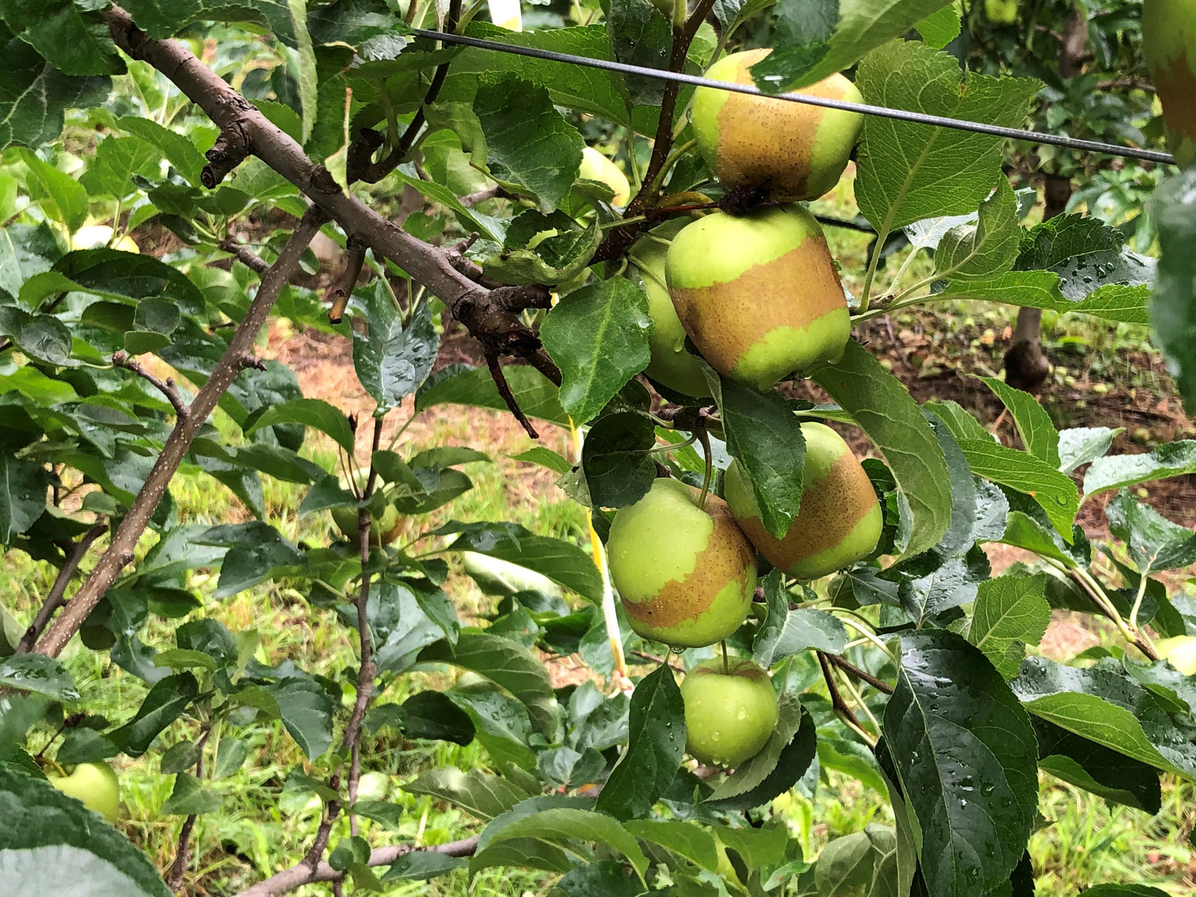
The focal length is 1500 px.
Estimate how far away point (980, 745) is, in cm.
58.4
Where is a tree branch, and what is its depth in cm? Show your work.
Location: (335, 196)
Edge pixels: (105, 9), (559, 378)
Span in pixels = √((559 − 105)² + (378 − 9)²) = 585 px
Actual span ≈ 23.8 cm
Distance from the camera = focal length × actual span ÷ span in pixels = 1500 × 23.8 ÷ 585 = 61.0 cm
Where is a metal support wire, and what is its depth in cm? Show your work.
Location: (802, 99)
Edge pixels: (412, 31), (1175, 160)
Span in pixels = √((1175 − 412)² + (160 − 31)²) = 774 px
Actual span ≈ 25.3 cm
Distance from the camera = focal length × actual span ÷ span in pixels = 1500 × 25.3 ÷ 774 = 49.0 cm
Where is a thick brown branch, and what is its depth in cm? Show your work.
Location: (180, 441)
Edge pixels: (53, 653), (320, 212)
Span in pixels = √((320 − 53)² + (653 − 212)²) = 516 px
Actual span ≈ 23.1 cm
Distance from the camera = focal length × actual span ÷ span in pixels = 1500 × 23.1 ÷ 516 = 67.2 cm
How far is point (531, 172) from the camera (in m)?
0.554
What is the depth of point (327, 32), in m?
0.505
